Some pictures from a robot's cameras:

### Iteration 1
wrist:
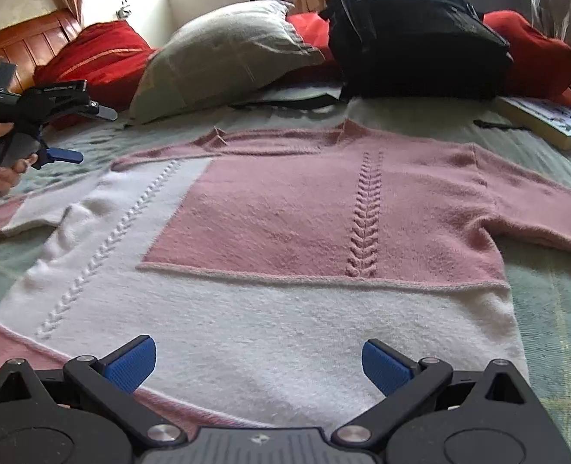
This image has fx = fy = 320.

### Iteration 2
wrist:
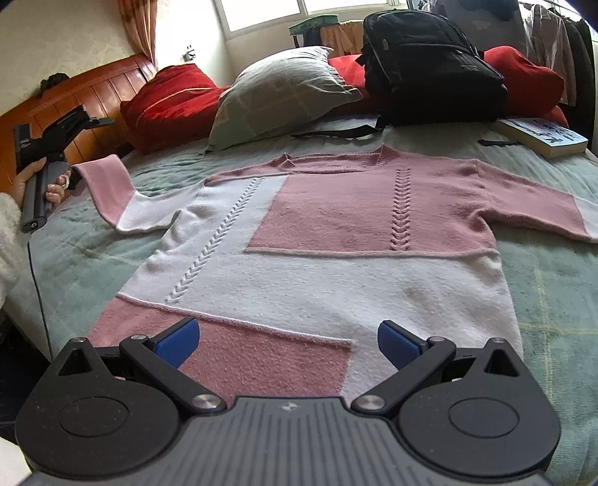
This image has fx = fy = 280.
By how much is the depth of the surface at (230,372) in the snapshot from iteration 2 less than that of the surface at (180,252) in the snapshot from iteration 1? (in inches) 1.5 inches
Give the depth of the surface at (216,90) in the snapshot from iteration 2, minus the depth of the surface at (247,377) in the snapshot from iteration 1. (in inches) 34.8 inches
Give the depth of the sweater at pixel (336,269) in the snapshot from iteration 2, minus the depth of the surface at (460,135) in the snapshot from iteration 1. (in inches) -4.8 inches
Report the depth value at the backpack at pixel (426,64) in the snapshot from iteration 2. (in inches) 17.2 inches
